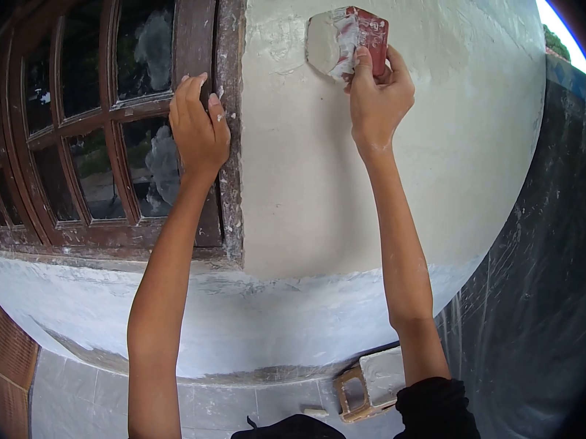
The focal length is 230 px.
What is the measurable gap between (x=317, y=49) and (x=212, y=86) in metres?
0.15

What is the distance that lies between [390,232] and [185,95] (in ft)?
0.97

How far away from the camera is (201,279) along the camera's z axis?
0.42 meters

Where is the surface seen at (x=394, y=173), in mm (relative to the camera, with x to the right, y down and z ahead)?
(108, -49, 219)

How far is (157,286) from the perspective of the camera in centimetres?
20.6

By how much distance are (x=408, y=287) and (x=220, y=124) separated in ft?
1.03

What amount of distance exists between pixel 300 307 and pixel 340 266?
16.7cm

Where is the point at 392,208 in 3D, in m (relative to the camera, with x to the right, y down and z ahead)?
(0.109, -0.013, 0.230)

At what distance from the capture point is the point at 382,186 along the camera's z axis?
22.8 centimetres

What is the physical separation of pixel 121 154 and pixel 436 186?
1.973 feet

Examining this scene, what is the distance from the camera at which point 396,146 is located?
1.068 feet

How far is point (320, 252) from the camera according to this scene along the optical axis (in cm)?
44.4

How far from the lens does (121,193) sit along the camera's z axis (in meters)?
0.32

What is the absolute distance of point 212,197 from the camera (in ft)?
1.20

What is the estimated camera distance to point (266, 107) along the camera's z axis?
265 mm

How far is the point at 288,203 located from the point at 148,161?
9.88 inches

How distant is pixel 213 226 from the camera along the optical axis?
0.40 m

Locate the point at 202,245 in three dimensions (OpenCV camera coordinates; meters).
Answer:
(-0.178, 0.050, 0.420)
